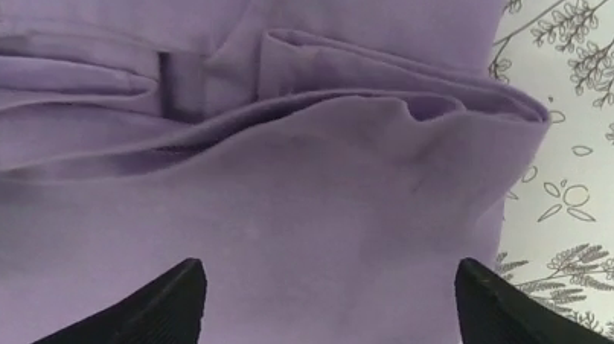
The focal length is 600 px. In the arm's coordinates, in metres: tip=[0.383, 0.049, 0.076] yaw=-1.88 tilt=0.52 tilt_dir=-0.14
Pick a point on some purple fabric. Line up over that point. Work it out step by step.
Purple fabric: at (186, 40)
Going straight down, the gripper lands at: (344, 205)
Error right in the image ~ -0.047 m
Error up in the image ~ 0.051 m
Image right, in the arm's axes = (cos(yaw), sin(yaw)) = (cos(-1.88), sin(-1.88)) = (-0.304, -0.953)
Image up, in the arm's axes = (-sin(yaw), cos(yaw)) = (0.953, -0.304)
Move = error right * image right + error up * image up = -0.047 * (-0.304, -0.953) + 0.051 * (0.953, -0.304) = (0.063, 0.029) m
Target = tip + move = (0.383, 0.049) + (0.063, 0.029) = (0.446, 0.078) m
Length of the move = sqrt(0.063**2 + 0.029**2) = 0.069 m
Lined up already (within 0.02 m)? 0.069 >= 0.02, so no
